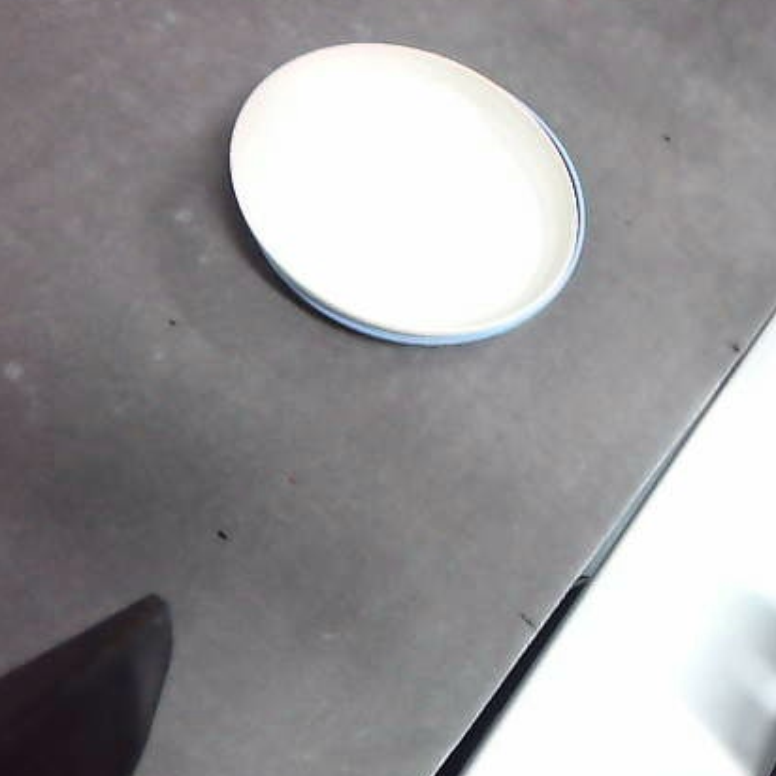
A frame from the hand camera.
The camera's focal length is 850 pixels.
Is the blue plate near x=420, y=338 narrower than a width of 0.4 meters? Yes
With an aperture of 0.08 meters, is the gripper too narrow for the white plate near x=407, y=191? Yes
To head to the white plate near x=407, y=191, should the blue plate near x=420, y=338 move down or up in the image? Up
